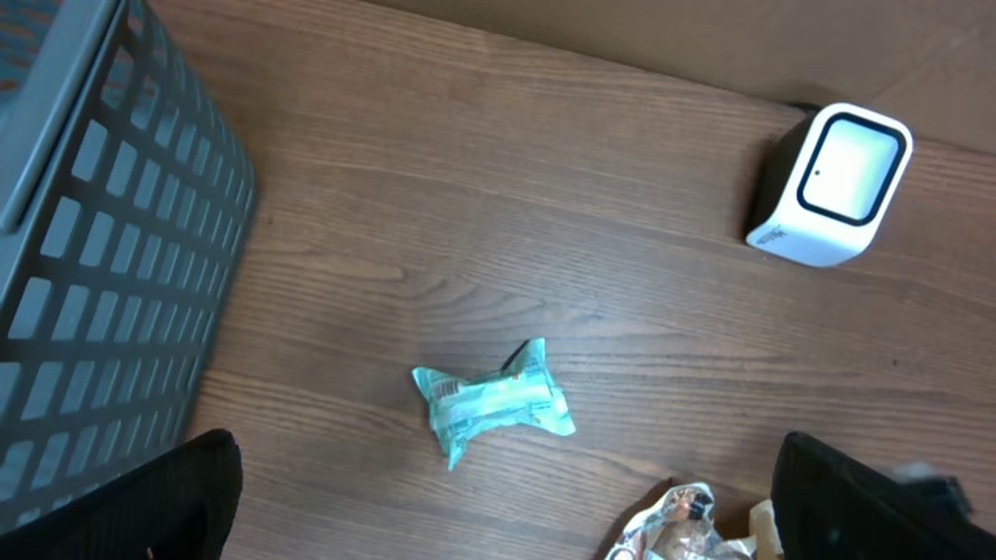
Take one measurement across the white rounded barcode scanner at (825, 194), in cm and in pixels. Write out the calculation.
Actual size ≈ 14.0 cm
Edge pixels: (801, 262), (857, 107)
Size in the image = √((857 − 801)² + (262 − 107)²) = 165 px
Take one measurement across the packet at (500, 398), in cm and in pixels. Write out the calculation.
Actual size ≈ 10.4 cm
Edge pixels: (430, 419), (553, 383)
Size in the image = √((553 − 430)² + (419 − 383)²) = 128 px
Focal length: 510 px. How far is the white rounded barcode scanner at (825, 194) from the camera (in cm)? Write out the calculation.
Distance from the camera = focal length × actual size / size in the image = 510 × 14.0 / 165 = 43.3 cm
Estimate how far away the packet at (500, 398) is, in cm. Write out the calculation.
Distance from the camera = focal length × actual size / size in the image = 510 × 10.4 / 128 = 41.4 cm
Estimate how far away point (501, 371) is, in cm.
45.3
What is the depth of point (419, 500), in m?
0.433
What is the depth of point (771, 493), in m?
0.088
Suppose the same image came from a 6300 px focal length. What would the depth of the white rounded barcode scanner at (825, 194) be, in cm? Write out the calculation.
Distance from the camera = focal length × actual size / size in the image = 6300 × 14.0 / 165 = 534.5 cm
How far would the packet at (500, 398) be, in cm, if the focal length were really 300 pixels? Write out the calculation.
Distance from the camera = focal length × actual size / size in the image = 300 × 10.4 / 128 = 24.4 cm
